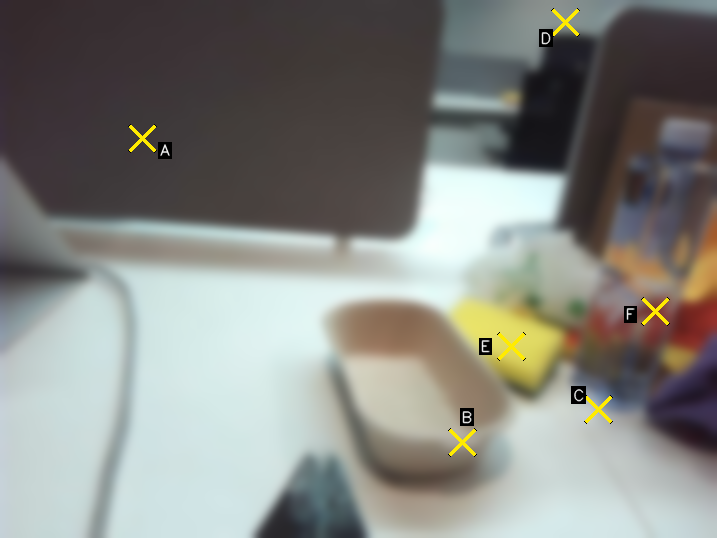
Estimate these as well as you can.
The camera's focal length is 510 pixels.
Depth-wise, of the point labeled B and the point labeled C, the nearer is the point labeled B.
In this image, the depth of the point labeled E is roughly 446mm.
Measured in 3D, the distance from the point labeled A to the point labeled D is 5091mm.
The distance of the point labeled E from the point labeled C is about 85mm.
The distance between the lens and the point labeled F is 396mm.
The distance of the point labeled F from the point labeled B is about 201mm.
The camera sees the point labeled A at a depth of 657mm.
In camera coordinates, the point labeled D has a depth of 4764mm.
